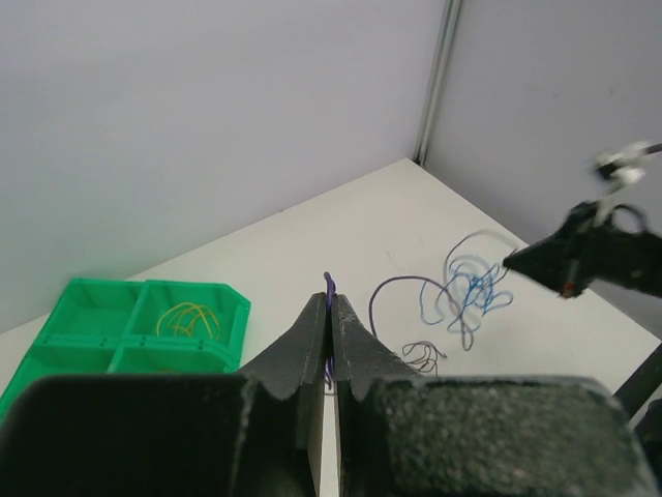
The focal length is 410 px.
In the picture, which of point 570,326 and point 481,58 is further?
point 481,58

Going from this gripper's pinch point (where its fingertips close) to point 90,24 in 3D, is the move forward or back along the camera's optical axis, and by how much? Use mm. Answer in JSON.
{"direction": "forward", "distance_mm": 364}

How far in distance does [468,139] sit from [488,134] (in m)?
0.060

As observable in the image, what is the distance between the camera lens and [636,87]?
661 millimetres

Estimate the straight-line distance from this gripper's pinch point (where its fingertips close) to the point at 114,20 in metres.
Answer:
0.572

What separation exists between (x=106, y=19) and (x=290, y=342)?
0.605 m

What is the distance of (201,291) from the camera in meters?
0.703

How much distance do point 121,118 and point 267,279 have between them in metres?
0.375

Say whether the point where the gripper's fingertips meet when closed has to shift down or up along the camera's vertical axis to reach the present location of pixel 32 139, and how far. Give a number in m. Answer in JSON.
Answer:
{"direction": "up", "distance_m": 0.177}

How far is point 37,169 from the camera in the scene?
581 millimetres

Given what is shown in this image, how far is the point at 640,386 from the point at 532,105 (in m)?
0.555

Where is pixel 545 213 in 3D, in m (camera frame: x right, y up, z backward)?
(0.472, 0.091, -0.895)

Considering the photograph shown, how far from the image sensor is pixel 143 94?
0.603 meters

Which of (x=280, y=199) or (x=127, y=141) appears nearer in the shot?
(x=127, y=141)

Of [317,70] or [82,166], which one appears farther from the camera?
[317,70]

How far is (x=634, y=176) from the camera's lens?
394 millimetres

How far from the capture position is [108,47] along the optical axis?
0.539 meters

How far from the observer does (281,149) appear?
833 millimetres

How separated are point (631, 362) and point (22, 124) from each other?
1.022m

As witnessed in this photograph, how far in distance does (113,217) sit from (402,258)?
1.828 feet

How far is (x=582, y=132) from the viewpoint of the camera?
0.758 metres

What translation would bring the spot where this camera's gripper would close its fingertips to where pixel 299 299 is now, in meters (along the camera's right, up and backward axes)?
(-0.063, -0.068, -0.629)

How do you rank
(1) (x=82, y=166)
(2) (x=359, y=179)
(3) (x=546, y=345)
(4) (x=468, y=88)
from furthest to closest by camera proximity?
(2) (x=359, y=179), (4) (x=468, y=88), (3) (x=546, y=345), (1) (x=82, y=166)

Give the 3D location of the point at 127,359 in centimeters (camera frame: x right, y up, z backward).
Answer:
(-31.4, -16.0, -61.5)

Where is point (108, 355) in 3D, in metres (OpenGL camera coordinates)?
(-0.349, -0.156, -0.624)

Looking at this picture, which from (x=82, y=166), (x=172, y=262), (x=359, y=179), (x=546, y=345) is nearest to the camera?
(x=82, y=166)

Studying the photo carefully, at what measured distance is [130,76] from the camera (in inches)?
22.77
